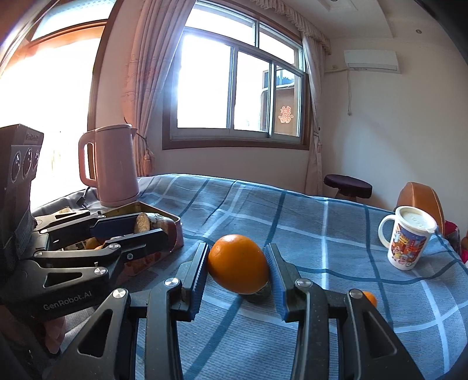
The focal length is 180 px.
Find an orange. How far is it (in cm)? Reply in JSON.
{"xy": [238, 263], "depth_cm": 9.5}
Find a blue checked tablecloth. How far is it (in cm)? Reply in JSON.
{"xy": [322, 234], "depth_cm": 32.8}
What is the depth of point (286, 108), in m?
1.927
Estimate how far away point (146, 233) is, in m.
0.122
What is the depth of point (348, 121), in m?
1.885
